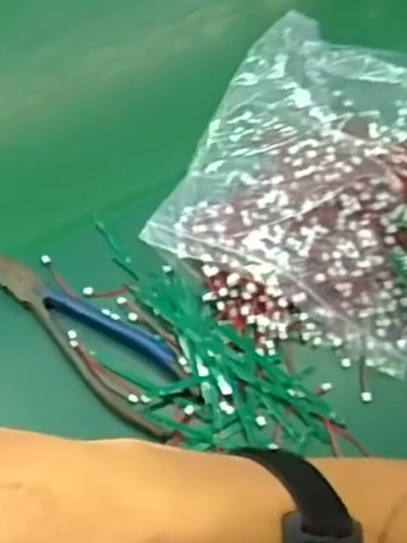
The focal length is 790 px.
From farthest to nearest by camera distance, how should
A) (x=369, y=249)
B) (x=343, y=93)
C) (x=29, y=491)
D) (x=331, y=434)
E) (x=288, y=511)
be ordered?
(x=343, y=93) → (x=369, y=249) → (x=331, y=434) → (x=288, y=511) → (x=29, y=491)

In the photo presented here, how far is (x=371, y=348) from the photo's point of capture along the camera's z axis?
0.48m

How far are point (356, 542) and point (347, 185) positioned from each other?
27.4 cm

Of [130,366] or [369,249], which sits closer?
[130,366]

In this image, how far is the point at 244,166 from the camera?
0.53 meters

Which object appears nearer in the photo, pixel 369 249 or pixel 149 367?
pixel 149 367

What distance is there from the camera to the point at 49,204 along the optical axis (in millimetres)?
648

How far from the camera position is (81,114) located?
0.63 metres

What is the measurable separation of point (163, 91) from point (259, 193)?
5.72 inches

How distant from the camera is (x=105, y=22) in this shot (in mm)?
624

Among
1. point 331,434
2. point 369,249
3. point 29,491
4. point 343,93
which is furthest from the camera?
point 343,93

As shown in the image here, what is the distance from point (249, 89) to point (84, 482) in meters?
0.38

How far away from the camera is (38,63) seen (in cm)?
62.9

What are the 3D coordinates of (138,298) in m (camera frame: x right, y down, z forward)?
(-0.039, 0.017, 0.471)

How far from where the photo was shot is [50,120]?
0.64 metres

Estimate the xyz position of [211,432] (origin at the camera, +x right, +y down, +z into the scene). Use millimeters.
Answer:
(4, 90, 434)

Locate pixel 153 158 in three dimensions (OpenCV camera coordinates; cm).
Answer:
(-3.9, -8.5, 61.5)

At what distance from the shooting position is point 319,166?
0.53 meters

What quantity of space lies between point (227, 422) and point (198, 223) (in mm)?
125

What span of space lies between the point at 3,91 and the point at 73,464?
1.471 ft

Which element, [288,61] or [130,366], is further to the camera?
[288,61]

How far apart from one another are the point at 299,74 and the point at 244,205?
0.14 metres

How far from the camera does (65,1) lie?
0.63 m
